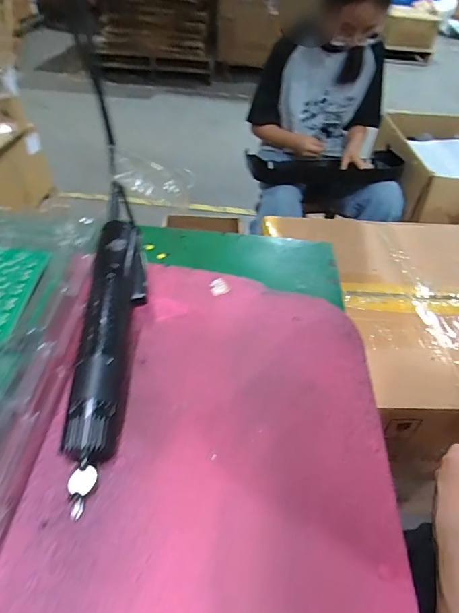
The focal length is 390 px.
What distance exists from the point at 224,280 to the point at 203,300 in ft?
0.11

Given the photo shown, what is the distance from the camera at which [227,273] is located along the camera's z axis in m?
0.39

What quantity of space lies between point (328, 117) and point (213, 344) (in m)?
1.12

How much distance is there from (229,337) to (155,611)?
0.621ft

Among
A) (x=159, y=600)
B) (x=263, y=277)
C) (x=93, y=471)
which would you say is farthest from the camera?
(x=263, y=277)

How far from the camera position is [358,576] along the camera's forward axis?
215 mm

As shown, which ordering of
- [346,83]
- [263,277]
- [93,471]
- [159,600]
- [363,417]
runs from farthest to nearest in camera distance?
[346,83] > [263,277] > [363,417] > [93,471] > [159,600]

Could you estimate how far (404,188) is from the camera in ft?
3.75

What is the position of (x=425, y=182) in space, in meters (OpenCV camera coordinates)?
(0.565, -0.357, 1.118)

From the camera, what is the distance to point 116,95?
2.50 m

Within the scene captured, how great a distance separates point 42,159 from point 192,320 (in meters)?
1.66

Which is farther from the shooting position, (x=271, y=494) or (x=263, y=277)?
(x=263, y=277)

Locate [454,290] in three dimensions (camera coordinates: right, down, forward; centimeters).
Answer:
(45.8, -3.2, 78.7)

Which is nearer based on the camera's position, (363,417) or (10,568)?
(10,568)

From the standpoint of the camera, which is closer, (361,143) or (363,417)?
(363,417)

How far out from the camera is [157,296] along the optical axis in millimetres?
359

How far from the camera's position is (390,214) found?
119.4 cm

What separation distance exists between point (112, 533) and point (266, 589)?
0.09 meters

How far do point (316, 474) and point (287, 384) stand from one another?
68 millimetres

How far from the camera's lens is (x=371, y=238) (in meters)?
0.86

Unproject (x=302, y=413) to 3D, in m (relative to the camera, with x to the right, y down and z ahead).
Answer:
(0.053, 0.078, 0.283)

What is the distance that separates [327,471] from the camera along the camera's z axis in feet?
0.83

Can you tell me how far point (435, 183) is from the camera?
1.08m
